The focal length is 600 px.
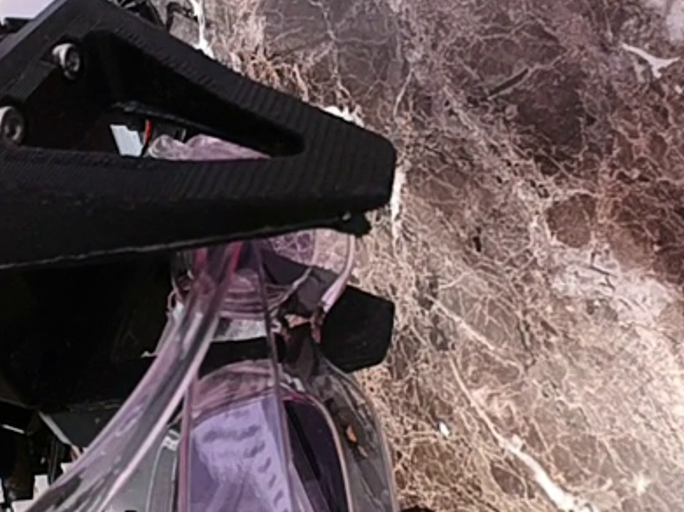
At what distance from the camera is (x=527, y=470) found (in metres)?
0.18

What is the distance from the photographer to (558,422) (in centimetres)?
16.9

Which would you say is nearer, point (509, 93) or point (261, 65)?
point (509, 93)

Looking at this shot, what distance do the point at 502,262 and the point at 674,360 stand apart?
65 mm

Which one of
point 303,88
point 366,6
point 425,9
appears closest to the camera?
point 425,9

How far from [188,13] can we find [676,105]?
13.88 inches

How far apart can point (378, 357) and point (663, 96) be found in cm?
10.1

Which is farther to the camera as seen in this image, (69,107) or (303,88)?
(303,88)

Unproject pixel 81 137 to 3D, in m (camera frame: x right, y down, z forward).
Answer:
(-0.051, -0.024, 0.109)

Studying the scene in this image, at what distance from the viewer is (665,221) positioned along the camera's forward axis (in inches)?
5.59

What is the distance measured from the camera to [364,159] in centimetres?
10.0

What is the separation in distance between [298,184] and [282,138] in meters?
0.01

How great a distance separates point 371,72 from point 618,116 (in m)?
0.11

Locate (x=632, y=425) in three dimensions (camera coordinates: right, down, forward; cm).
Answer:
(8.1, 4.6, 14.9)

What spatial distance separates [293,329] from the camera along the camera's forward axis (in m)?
0.11

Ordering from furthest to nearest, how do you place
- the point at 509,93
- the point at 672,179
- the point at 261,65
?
the point at 261,65 > the point at 509,93 > the point at 672,179

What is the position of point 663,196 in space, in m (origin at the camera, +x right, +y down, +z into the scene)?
(0.085, -0.015, 0.142)

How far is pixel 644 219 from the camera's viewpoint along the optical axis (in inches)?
5.79

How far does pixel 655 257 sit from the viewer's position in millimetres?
145

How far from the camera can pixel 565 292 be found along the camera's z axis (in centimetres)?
16.8

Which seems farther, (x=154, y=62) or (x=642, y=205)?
(x=642, y=205)

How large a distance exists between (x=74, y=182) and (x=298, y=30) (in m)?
0.22

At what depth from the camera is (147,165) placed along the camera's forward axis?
0.09 m
